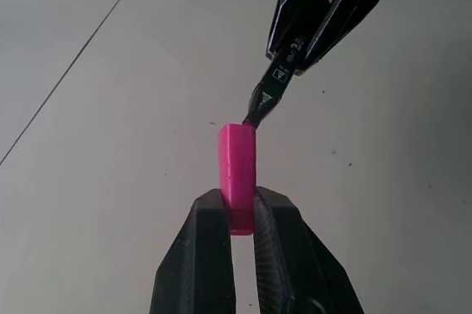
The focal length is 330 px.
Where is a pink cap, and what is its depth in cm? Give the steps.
Location: (236, 139)
Edges: (236, 123), (238, 234)
Size in the image = sqrt((238 - 236)^2 + (234 - 123)^2) = 111 px
Real size ≈ 3.4 cm
Distance = focal length * real size / size in the image = 330 * 3.4 / 111 = 10.1 cm
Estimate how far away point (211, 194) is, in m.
0.096
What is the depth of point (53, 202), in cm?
18.4
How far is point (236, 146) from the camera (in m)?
0.101
